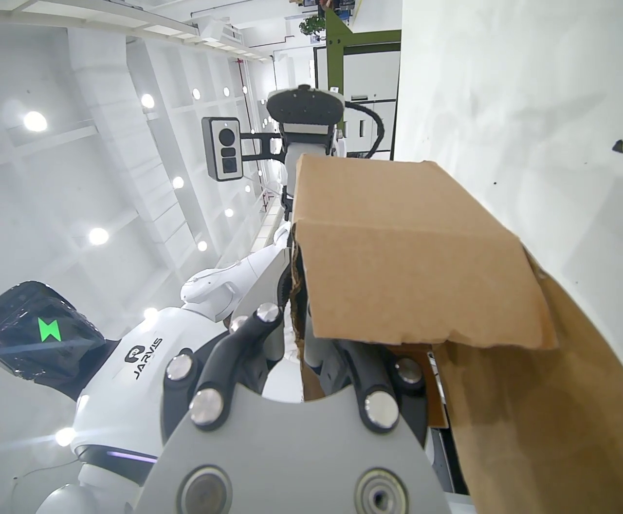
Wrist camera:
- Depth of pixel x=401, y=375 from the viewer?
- roughly 0.2 feet
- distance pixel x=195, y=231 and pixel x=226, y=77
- roughly 12.5 feet
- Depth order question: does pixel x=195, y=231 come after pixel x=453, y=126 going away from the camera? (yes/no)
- yes
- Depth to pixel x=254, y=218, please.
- roughly 21.7 feet
